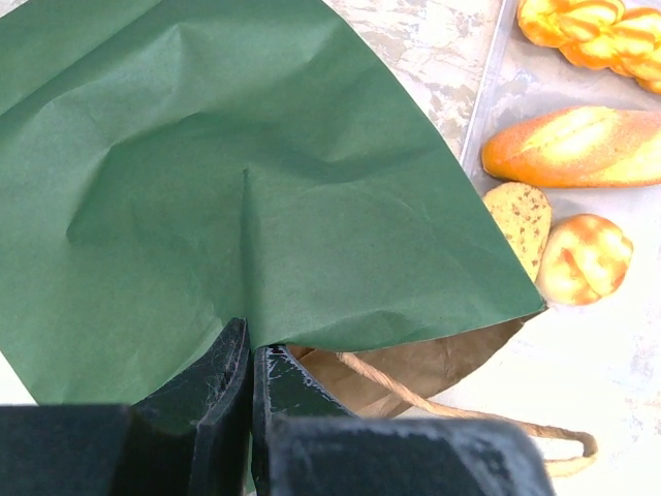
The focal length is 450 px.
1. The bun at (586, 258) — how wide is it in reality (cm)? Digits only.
6.4
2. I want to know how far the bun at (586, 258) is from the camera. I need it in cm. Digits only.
35.8
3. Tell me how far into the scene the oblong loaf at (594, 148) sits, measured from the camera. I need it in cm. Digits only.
35.1
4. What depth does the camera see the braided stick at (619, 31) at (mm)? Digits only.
384
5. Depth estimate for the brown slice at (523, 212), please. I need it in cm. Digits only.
37.0
